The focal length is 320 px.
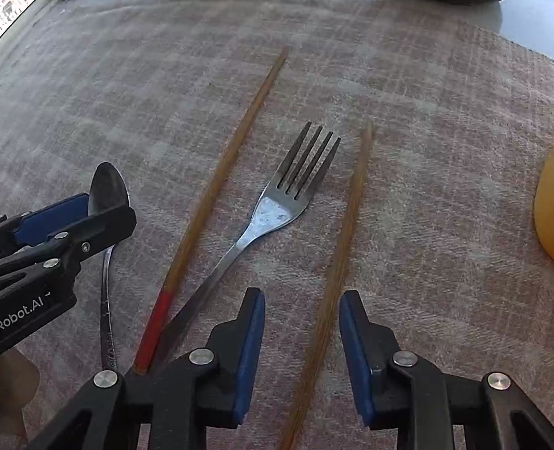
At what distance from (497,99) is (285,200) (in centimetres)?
15.2

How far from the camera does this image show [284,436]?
12.4 cm

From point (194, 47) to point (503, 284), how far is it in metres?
0.265

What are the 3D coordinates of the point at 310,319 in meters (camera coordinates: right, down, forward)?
(0.015, 0.043, 0.140)

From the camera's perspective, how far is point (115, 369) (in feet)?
0.489

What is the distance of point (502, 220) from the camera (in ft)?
0.443

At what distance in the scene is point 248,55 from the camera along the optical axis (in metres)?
0.205

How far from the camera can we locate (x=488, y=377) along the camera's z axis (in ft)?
0.215

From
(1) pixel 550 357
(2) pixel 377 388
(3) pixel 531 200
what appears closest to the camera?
(2) pixel 377 388

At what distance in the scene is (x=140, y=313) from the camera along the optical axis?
0.516ft

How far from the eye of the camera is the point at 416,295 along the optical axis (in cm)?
13.4

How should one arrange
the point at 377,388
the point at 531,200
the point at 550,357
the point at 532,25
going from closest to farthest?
1. the point at 377,388
2. the point at 550,357
3. the point at 531,200
4. the point at 532,25

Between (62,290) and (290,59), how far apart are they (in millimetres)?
190

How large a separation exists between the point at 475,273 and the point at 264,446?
12.9 cm

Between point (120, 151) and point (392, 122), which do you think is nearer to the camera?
point (392, 122)

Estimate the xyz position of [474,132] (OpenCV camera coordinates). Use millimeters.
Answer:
(113, -53, 153)

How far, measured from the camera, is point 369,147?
163 mm

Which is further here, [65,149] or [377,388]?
[65,149]

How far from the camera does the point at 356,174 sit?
0.159m

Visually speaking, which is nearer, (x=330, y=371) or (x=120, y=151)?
(x=330, y=371)

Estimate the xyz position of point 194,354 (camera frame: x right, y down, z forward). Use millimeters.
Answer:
(-23, 36, 81)

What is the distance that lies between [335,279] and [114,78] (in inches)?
9.60

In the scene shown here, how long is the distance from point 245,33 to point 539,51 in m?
0.245
